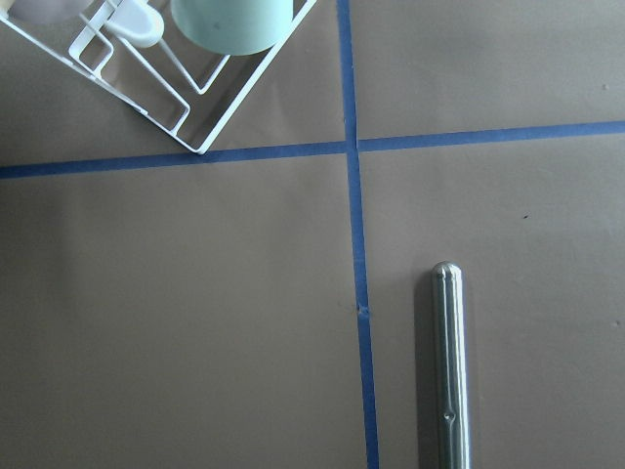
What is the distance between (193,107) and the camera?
0.366 metres

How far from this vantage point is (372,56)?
36.5 cm

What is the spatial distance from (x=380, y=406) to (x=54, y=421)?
10.63 inches

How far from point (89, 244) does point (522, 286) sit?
0.355 meters

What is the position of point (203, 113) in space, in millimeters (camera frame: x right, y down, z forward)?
(-88, -99, 366)

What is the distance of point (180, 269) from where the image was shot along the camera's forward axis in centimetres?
37.2

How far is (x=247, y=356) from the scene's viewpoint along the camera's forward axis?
0.373 metres

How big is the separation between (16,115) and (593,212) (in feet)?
1.560

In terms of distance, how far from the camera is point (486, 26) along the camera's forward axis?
363 millimetres

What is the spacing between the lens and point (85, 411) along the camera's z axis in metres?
0.375

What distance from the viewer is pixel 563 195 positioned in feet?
1.200

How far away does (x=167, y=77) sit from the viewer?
36.6cm

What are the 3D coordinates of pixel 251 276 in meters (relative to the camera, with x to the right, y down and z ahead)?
(-0.050, 0.032, 0.371)

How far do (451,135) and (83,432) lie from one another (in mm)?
388

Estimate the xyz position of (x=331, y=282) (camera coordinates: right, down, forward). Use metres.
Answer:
(0.015, 0.037, 0.370)

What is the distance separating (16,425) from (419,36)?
18.10 inches

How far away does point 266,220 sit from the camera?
0.370 m

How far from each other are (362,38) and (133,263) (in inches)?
10.24
